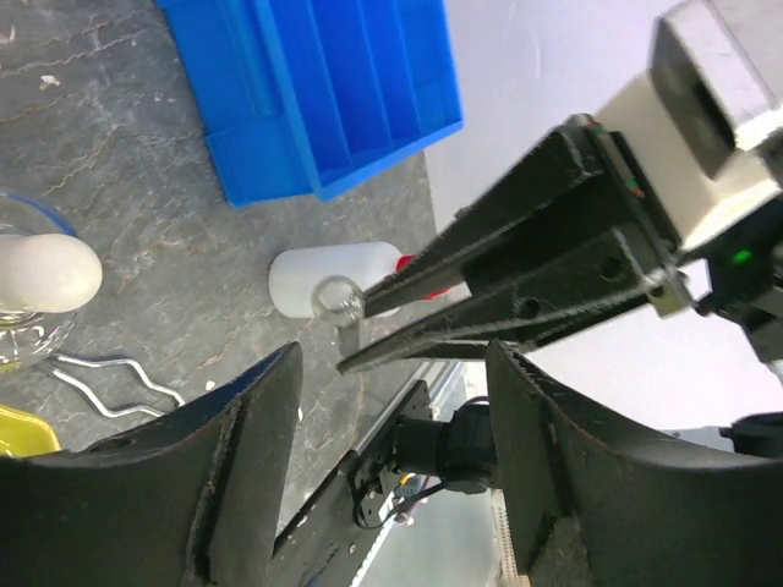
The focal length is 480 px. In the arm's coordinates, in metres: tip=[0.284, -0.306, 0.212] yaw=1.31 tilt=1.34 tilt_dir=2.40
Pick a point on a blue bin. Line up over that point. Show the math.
Blue bin: at (319, 92)
Going straight down, the gripper lands at: (47, 362)
Error right in the picture ≈ 0.146 m
Error up in the picture ≈ 0.213 m
Picture right, in the arm's axes = (cos(yaw), sin(yaw)) = (cos(1.31), sin(1.31)) = (0.258, 0.966)
Picture up, in the arm's axes = (-sin(yaw), cos(yaw)) = (-0.966, 0.258)
Move = error right · picture right + error up · picture up = 0.146 · (0.258, 0.966) + 0.213 · (-0.966, 0.258) = (-0.168, 0.196) m
Goal = tip + move = (0.284, -0.306) + (-0.168, 0.196) = (0.116, -0.110) m
Distance to move = √((-0.168)² + 0.196²) = 0.258 m
Lined up to begin with (within 0.02 m)? 0.258 ≥ 0.02, so no
